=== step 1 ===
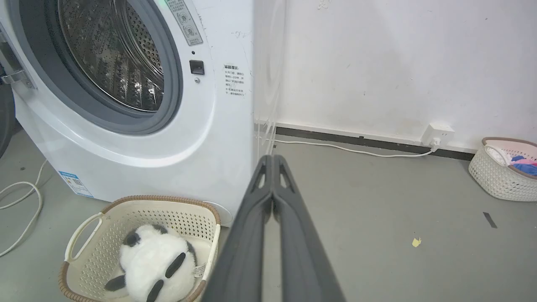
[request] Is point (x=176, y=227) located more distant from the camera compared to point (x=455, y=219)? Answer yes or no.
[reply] No.
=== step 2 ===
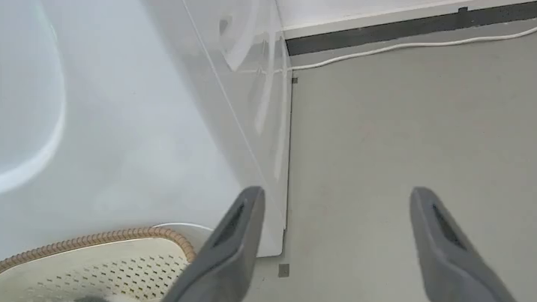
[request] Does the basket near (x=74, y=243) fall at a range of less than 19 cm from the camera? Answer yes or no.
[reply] No.
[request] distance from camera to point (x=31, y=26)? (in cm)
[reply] Maybe 30.1 cm.
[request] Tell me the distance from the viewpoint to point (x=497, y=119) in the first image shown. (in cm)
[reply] 79.0 cm from the camera.
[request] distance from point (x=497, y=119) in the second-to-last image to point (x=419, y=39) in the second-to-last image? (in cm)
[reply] approx 50.8 cm
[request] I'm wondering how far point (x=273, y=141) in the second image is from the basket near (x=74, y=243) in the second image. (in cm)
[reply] Looks like 28.6 cm.
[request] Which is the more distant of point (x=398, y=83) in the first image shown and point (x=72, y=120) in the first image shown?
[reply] The more distant is point (x=398, y=83) in the first image shown.
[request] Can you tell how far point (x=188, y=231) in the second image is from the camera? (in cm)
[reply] Approximately 46.7 cm.
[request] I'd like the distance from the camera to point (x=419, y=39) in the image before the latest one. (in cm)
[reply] It's about 67.7 cm away.
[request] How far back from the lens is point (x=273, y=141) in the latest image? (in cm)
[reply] About 56.3 cm from the camera.
